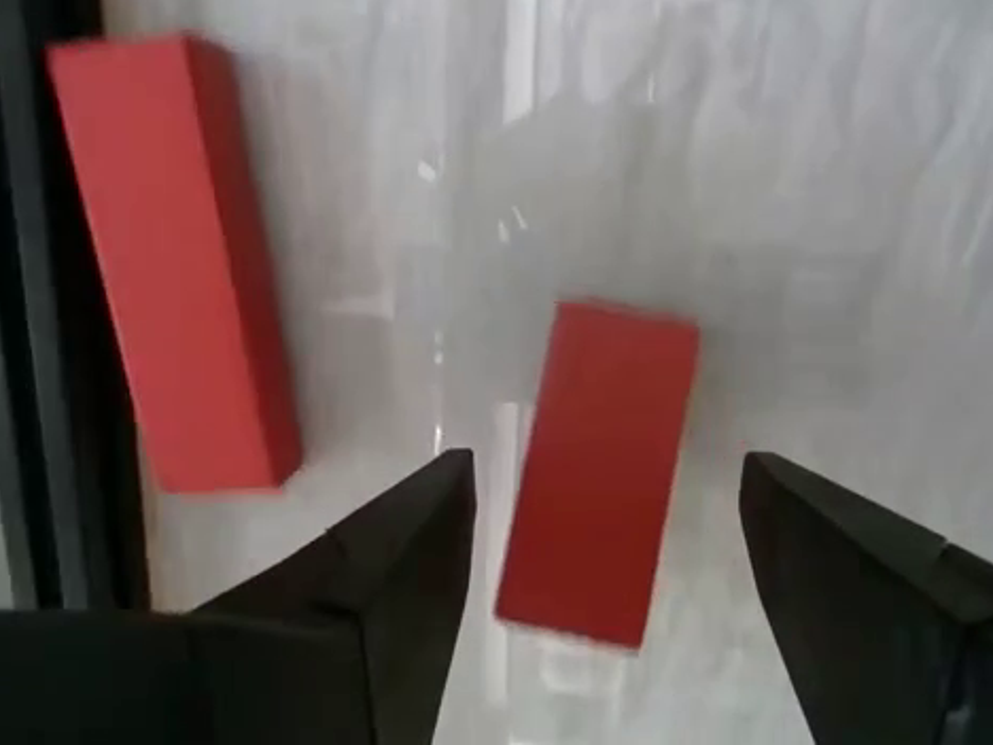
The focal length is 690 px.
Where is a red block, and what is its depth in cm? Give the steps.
Location: (149, 107)
Edges: (135, 41), (237, 486)
Size in pixels = √((237 - 135)² + (486 - 41)²) = 457 px
Physical size ≈ 8.6 cm
Distance = focal length × physical size / size in pixels = 690 × 8.6 / 457 = 13.0 cm
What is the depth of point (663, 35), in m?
0.127
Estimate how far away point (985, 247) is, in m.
0.131
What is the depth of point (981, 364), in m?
0.136
